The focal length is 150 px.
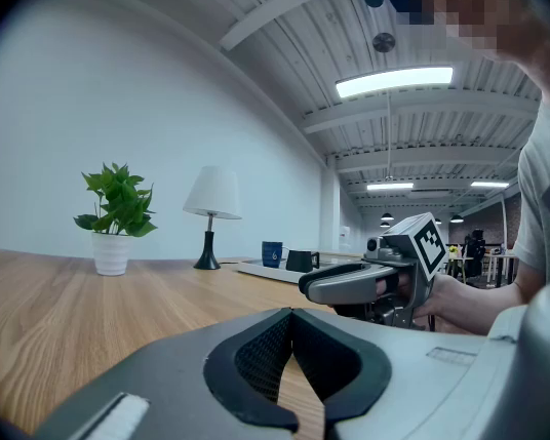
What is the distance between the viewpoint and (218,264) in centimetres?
54.2

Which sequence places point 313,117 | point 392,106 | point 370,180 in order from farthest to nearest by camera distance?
point 370,180
point 313,117
point 392,106

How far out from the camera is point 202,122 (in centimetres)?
110.4

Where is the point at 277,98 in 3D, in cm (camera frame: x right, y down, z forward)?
(1.7, -162.4, 178.2)

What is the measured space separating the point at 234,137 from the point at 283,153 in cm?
83.3

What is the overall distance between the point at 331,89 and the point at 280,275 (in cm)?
251.6

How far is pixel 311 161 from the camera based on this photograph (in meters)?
2.710

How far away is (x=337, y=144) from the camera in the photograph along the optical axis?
2.914 metres

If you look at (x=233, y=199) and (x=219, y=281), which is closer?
(x=219, y=281)

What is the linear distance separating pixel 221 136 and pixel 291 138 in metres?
1.298

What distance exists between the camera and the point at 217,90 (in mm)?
1180

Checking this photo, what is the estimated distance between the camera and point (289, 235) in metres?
2.092

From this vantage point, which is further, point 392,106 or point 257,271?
point 392,106

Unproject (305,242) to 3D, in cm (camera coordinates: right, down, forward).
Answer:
(48.7, 36.4, 244.3)

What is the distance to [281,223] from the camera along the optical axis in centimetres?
196.0

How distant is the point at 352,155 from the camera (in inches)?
124.40

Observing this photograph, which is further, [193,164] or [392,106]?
[392,106]

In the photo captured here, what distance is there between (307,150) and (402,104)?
1.646 m

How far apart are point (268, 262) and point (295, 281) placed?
15.5 centimetres

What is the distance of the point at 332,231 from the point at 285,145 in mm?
1794

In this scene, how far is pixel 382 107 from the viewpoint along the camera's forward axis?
1.532 meters

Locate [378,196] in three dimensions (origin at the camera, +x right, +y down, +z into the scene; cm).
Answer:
(310.3, -73.7, 411.0)

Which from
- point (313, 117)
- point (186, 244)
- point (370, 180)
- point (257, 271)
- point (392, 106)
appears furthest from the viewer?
point (370, 180)
